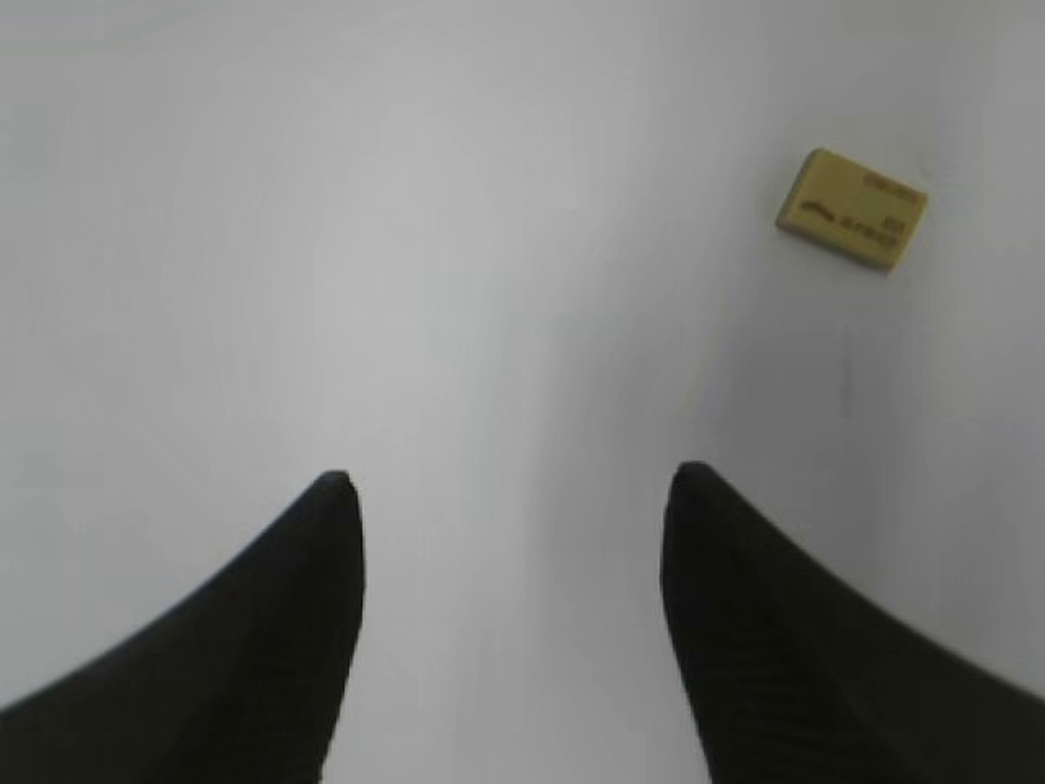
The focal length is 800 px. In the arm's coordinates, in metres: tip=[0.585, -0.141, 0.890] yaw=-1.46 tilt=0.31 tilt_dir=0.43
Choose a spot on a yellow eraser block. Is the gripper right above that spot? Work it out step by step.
Yellow eraser block: pixel (846, 208)
Spot straight below the gripper: (549, 402)
Offset right in the picture ≈ 0.076 m
Offset up in the picture ≈ 0.053 m
Picture right, in the arm's axes = (cos(yaw), sin(yaw)) = (cos(-1.46), sin(-1.46)) = (0.111, -0.994)
Picture up, in the arm's axes = (-sin(yaw), cos(yaw)) = (0.994, 0.111)
Move = offset right × picture right + offset up × picture up = 0.076 × (0.111, -0.994) + 0.053 × (0.994, 0.111) = (0.061, -0.070) m
Goal = tip + move = (0.585, -0.141) + (0.061, -0.070) = (0.646, -0.211) m
Length of the move = √(0.061² + (-0.070)²) = 0.093 m
Lined up (within 0.02 m)? 0.093 ≥ 0.02, so no
